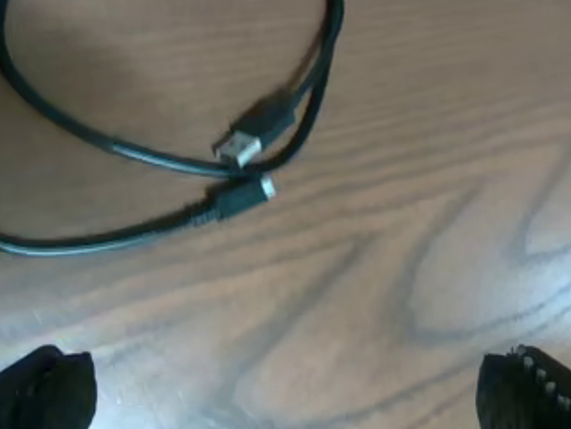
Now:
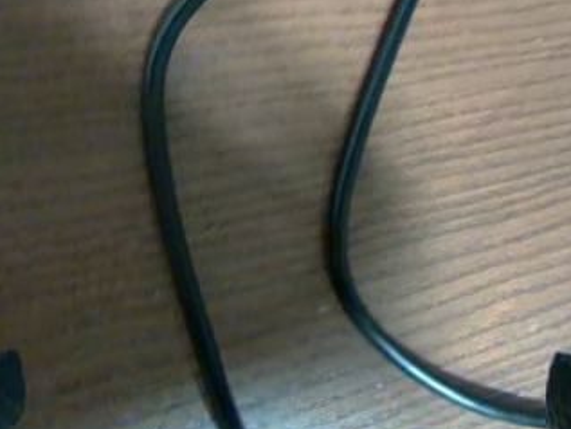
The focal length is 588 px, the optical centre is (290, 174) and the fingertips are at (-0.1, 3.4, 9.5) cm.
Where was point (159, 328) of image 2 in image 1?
out of view
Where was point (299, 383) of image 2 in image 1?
out of view
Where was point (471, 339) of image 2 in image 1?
[112, 109]
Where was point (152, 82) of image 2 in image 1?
out of view
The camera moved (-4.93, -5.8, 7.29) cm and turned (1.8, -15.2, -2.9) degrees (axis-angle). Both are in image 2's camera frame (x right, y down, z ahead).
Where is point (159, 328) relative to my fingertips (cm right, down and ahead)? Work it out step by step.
Same point in image 1: out of view, so can't triangulate
Estimated depth ~ 11.7 cm
Right of the camera = (x - centre x) * depth / focal length = (159 - 290) * 11.7 / 588 = -2.6 cm
Down from the camera = (y - centre y) * depth / focal length = (328 - 174) * 11.7 / 588 = 3.1 cm
From the fingertips = (right, down, depth) - fingertips = (-2.6, 3.1, 11.7) - (-0.1, 3.4, 9.5) = (-2.5, -0.3, 2.2) cm
Is that point where the fingertips would close? no
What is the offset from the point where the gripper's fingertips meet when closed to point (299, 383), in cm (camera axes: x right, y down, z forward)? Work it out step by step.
Same point in image 1: out of view, so can't triangulate
Estimated depth ~ 12.6 cm
Right of the camera = (x - centre x) * depth / focal length = (299 - 290) * 12.6 / 588 = 0.2 cm
Down from the camera = (y - centre y) * depth / focal length = (383 - 174) * 12.6 / 588 = 4.5 cm
From the fingertips = (right, down, depth) - fingertips = (0.2, 4.5, 12.6) - (-0.1, 3.4, 9.5) = (0.3, 1.1, 3.1) cm
Is that point where the fingertips would close? no
